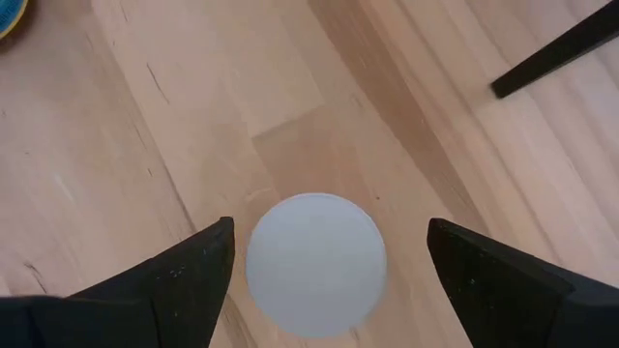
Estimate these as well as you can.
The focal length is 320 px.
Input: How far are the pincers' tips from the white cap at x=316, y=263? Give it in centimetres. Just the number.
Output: 1.4
